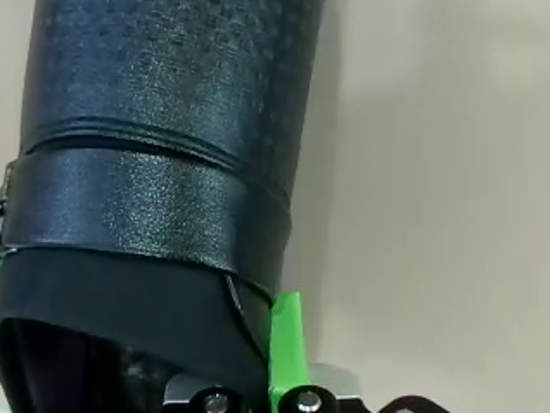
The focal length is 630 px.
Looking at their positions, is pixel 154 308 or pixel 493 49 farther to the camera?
pixel 493 49

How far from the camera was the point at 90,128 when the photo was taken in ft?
0.374

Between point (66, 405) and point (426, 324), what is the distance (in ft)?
0.512

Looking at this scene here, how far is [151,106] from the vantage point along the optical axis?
0.115m

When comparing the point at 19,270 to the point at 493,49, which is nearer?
the point at 19,270

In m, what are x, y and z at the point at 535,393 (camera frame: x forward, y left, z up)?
(0.250, -0.113, -0.083)

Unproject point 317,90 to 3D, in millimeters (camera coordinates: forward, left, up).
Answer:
(220, -15, 41)

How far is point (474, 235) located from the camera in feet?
0.756

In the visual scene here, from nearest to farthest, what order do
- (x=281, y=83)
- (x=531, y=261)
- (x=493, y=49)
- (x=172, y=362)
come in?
(x=172, y=362) → (x=281, y=83) → (x=493, y=49) → (x=531, y=261)

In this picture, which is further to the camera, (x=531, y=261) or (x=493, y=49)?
(x=531, y=261)

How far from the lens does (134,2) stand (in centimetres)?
11.7

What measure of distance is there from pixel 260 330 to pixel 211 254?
1.9 centimetres

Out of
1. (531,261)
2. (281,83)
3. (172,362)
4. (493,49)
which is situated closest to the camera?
(172,362)

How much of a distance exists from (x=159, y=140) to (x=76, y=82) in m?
0.021

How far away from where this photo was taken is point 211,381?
4.36 inches

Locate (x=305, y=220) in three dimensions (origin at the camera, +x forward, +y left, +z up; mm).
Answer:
(237, -11, -5)

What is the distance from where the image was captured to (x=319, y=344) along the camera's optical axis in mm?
255

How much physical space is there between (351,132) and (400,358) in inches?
3.83

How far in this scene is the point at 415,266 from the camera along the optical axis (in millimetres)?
238

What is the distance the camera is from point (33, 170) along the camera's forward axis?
0.114 m

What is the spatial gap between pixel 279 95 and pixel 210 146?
0.022 meters

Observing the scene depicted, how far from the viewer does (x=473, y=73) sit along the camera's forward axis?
0.691ft

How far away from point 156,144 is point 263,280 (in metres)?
0.035
